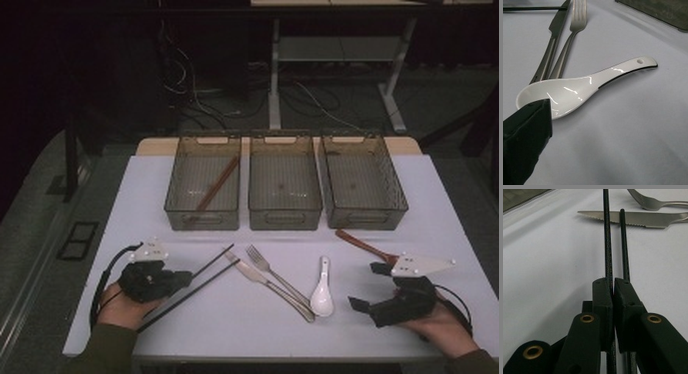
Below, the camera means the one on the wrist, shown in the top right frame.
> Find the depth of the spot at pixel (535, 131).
6.9 cm
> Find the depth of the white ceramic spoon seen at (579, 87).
15.3 cm
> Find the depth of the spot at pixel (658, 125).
12.9 cm
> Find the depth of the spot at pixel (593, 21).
24.6 cm
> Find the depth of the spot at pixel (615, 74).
15.4 cm
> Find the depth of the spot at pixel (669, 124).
12.7 cm
